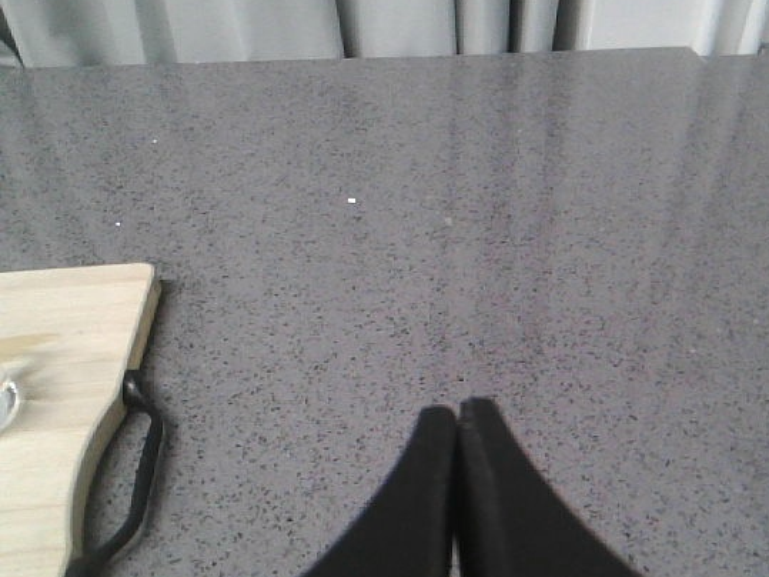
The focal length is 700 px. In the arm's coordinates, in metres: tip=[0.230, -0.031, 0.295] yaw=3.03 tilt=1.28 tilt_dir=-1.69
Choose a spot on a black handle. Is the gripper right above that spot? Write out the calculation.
Black handle: at (83, 570)
Going straight down, the gripper lands: below the picture
Offset right in the picture ≈ -0.147 m
Offset up in the picture ≈ 0.074 m
Picture right, in the arm's axes = (cos(yaw), sin(yaw)) = (cos(3.03), sin(3.03)) = (-0.994, 0.111)
Picture up, in the arm's axes = (-sin(yaw), cos(yaw)) = (-0.111, -0.994)
Move = offset right · picture right + offset up · picture up = -0.147 · (-0.994, 0.111) + 0.074 · (-0.111, -0.994) = (0.138, -0.090) m
Goal = tip + move = (0.230, -0.031) + (0.138, -0.090) = (0.368, -0.121) m
Distance to move = √(0.138² + (-0.090)²) = 0.165 m
Lined up (within 0.02 m)? 0.165 ≥ 0.02, so no
